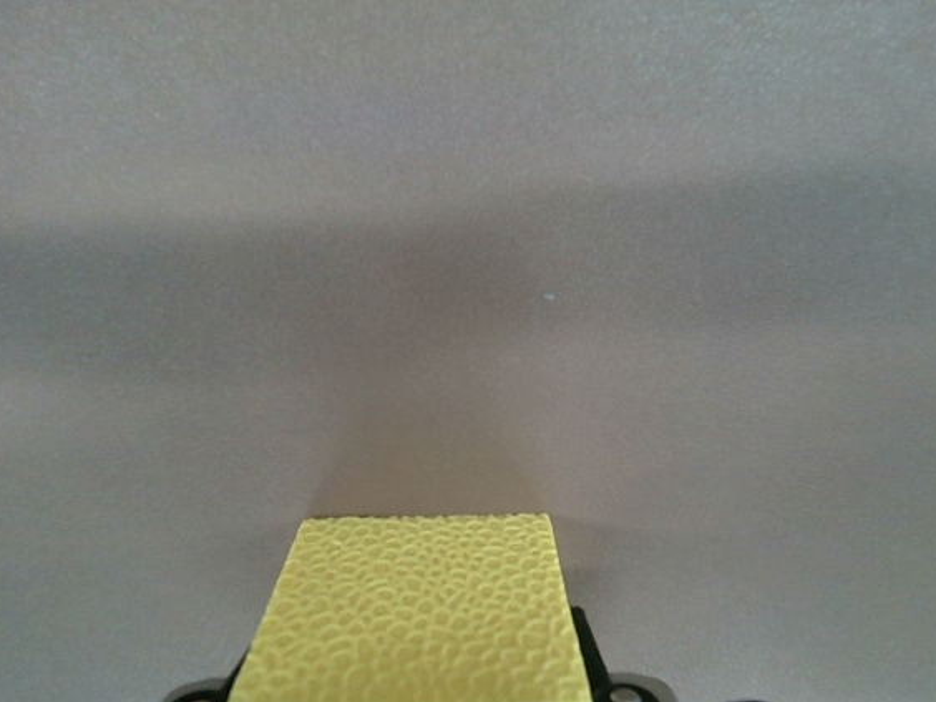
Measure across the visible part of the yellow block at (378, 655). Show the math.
Actual size ≈ 5.8 cm
Edge pixels: (248, 655), (580, 655)
Size in pixels = 580 - 248 = 332 px
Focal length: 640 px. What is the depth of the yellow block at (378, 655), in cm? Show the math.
Distance = focal length * actual size / size in pixels = 640 * 5.8 / 332 = 11.2 cm
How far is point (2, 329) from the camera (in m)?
0.14
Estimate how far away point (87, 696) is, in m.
0.18
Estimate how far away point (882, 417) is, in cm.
15.1
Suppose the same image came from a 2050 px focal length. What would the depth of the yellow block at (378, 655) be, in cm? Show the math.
Distance = focal length * actual size / size in pixels = 2050 * 5.8 / 332 = 35.8 cm
